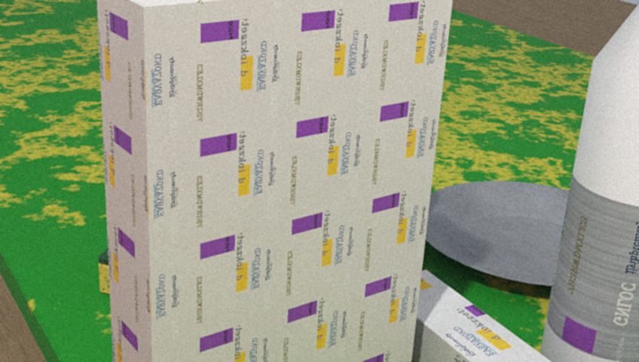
Operator: From where this photo was taken, how far away is pixel (292, 234)?
Robot: 0.514 metres
Operator: please estimate depth for pixel (310, 250)
Robot: 0.527 metres
Operator: At what distance from the camera does pixel (507, 203) appear?
Robot: 0.909 metres
